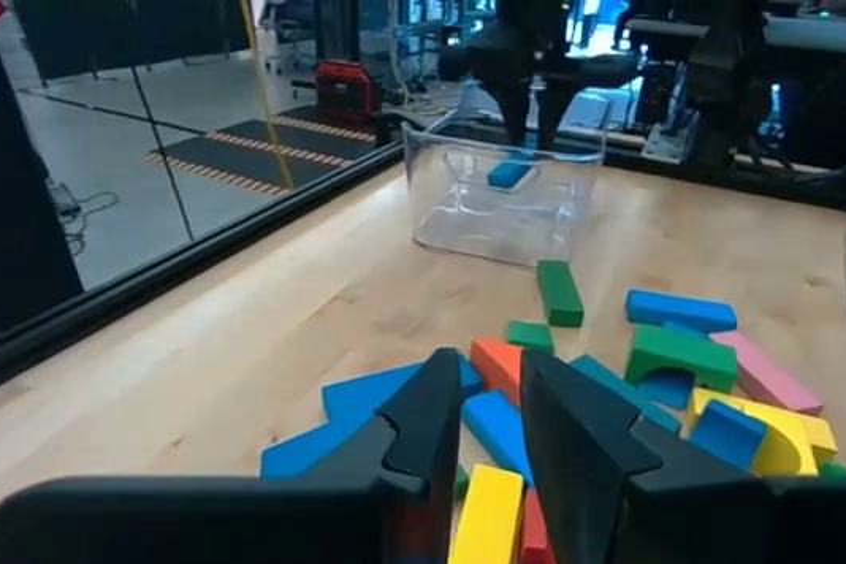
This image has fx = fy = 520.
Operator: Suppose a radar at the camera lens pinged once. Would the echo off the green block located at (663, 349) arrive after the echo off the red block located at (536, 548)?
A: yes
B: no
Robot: A
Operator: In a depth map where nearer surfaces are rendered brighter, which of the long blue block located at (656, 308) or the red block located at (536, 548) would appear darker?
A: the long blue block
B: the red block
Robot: A
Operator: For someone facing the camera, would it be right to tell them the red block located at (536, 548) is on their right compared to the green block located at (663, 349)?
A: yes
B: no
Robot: A
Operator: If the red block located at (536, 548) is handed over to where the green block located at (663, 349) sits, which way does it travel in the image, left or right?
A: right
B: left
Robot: A
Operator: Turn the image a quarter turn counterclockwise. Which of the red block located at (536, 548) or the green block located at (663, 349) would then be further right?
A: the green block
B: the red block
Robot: B
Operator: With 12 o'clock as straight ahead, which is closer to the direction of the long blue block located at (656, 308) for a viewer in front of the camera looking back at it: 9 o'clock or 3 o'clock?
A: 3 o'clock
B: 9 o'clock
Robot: B
